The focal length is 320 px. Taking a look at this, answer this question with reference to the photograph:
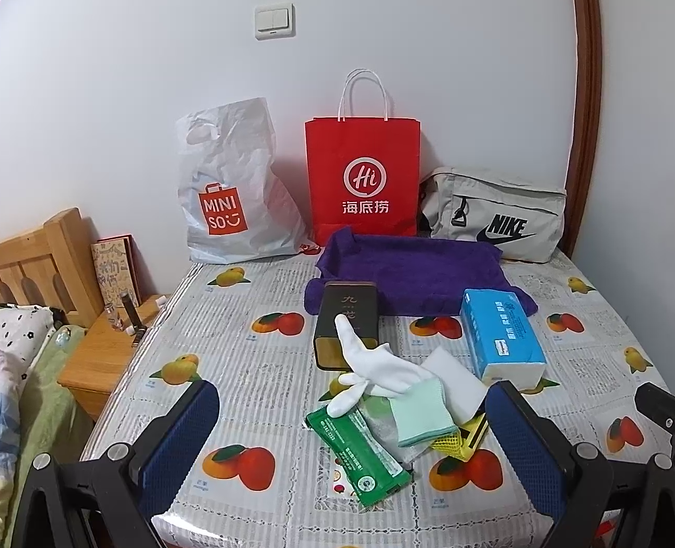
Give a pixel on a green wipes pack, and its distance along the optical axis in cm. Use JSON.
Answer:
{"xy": [358, 447], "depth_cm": 29.3}

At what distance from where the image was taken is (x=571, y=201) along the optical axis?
0.722m

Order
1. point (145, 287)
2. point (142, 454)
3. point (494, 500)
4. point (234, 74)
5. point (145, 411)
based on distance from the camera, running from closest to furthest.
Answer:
point (142, 454)
point (494, 500)
point (145, 411)
point (234, 74)
point (145, 287)

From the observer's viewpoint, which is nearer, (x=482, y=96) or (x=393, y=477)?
(x=393, y=477)

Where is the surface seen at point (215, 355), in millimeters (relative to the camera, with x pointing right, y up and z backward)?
(-179, -116, -434)

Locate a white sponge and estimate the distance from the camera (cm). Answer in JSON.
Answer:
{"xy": [455, 378], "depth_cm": 31.1}

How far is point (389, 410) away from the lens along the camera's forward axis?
33.2 cm

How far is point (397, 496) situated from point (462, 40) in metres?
0.858

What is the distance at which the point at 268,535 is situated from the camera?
0.729 feet

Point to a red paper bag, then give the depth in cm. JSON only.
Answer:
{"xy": [364, 179], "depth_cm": 62.7}

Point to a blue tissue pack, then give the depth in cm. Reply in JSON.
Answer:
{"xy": [502, 342], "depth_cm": 35.6}

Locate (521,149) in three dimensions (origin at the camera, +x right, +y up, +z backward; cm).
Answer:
(47.5, 33.4, -69.1)

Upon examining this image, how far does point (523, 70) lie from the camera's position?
0.580m

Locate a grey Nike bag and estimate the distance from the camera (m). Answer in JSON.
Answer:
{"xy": [493, 222], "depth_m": 0.614}

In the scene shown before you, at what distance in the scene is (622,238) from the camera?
0.556 meters

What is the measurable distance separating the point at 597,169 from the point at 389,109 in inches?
23.24

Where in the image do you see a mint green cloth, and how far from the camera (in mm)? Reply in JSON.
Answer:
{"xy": [421, 414], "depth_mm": 285}

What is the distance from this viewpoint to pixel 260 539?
0.217 metres

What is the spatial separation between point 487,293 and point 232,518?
44.5 centimetres

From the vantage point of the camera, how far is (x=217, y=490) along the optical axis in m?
0.260

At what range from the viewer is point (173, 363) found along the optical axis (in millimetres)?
415

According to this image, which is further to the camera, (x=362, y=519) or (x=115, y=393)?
(x=115, y=393)

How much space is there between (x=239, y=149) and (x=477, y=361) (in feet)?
1.661
